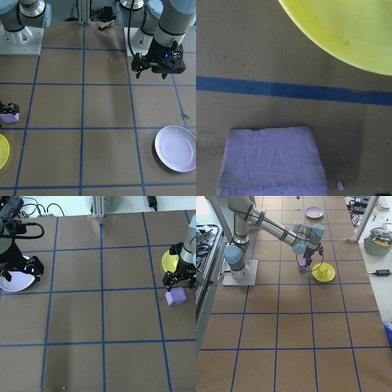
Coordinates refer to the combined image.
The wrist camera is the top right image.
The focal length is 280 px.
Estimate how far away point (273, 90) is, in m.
0.19
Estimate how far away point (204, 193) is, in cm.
21.8
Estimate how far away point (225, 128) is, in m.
0.20
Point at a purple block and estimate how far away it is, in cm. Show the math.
Position in the image: (274, 188)
Edge pixels: (218, 184), (327, 184)
Span in the image = 327 - 218 = 109 px
True span ~ 5.6 cm
Distance from the camera = focal length * true span / span in the image = 280 * 5.6 / 109 = 14.4 cm
